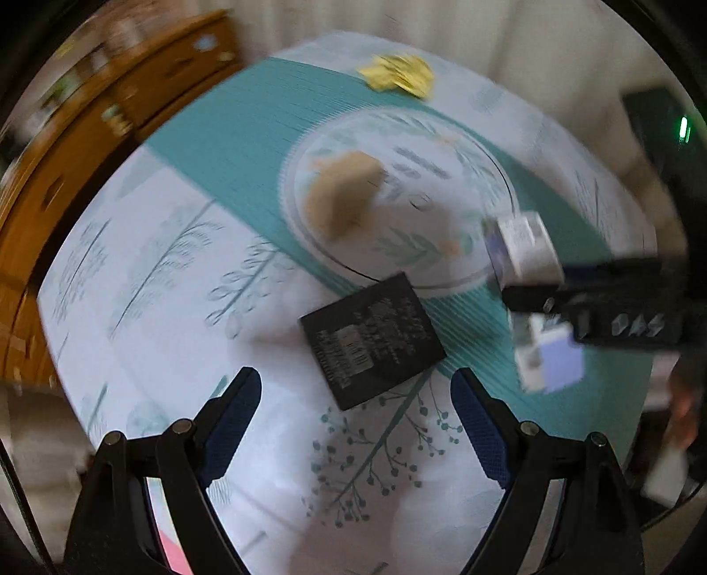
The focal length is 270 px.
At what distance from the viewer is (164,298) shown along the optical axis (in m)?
0.169

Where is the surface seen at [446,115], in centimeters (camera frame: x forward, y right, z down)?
(23.3, 10.1, -20.0)

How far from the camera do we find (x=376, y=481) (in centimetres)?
14.0

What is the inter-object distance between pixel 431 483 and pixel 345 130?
0.290m

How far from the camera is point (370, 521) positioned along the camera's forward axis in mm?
131

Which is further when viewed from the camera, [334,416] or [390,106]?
[390,106]

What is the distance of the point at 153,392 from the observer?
0.149 metres

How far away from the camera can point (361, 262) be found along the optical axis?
0.180 meters

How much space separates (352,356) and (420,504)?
0.110 meters

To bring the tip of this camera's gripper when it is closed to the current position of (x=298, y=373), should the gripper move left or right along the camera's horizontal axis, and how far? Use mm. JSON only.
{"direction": "left", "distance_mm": 32}

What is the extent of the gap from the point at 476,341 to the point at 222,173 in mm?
244

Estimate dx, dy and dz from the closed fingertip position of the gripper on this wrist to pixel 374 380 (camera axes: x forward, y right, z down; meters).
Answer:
(0.018, 0.012, 0.011)

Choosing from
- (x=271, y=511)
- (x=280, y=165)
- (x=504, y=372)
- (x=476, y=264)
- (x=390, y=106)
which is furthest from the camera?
(x=390, y=106)

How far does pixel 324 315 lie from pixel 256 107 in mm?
250

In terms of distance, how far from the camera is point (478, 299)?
0.174 meters

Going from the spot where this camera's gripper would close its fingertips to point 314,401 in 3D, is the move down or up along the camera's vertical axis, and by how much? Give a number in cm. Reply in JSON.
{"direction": "down", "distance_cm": 2.6}

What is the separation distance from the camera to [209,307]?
0.168 m

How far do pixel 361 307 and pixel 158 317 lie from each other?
150mm

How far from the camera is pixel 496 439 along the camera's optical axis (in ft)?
0.226

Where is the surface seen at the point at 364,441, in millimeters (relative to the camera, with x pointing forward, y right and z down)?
(147, 7, 84)

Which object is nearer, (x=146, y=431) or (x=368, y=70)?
(x=146, y=431)

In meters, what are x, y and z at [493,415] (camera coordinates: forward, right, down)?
(0.077, 0.047, 0.039)

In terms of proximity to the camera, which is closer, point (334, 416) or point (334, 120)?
point (334, 416)

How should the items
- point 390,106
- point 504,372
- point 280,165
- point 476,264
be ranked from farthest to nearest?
point 390,106, point 280,165, point 476,264, point 504,372

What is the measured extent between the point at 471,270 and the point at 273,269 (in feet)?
0.451

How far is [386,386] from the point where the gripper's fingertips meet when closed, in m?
0.030

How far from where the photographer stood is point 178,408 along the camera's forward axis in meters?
0.148
